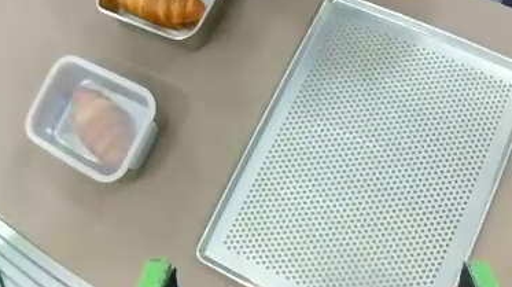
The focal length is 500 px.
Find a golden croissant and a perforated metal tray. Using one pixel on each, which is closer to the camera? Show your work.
Golden croissant: at (166, 6), depth ≈ 66.9 cm
Perforated metal tray: at (349, 216), depth ≈ 60.5 cm
Compare the depths: 60.5 < 66.9
Answer: perforated metal tray
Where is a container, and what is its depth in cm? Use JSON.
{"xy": [50, 129], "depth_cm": 66.2}
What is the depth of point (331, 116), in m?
0.641
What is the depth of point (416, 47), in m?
0.654
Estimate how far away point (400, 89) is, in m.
0.640
